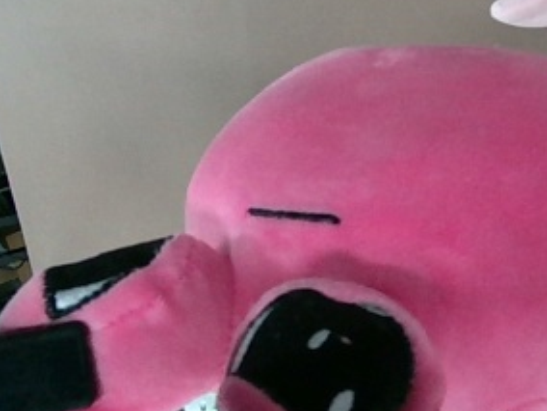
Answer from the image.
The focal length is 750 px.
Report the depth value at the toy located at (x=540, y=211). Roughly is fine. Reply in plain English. The toy located at (x=540, y=211) is at a depth of 7 in.
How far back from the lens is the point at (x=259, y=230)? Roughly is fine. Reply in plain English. Judging by eye, the point at (x=259, y=230) is 8 in from the camera.
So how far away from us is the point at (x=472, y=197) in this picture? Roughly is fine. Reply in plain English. The point at (x=472, y=197) has a depth from the camera of 7 in.
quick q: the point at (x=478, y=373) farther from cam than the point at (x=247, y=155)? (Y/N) N.
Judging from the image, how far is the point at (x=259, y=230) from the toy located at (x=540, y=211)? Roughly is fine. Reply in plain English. The distance separating the point at (x=259, y=230) and the toy located at (x=540, y=211) is roughly 3 in.
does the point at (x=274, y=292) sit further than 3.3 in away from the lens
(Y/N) Y.
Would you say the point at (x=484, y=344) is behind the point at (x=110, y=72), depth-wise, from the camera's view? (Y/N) N.
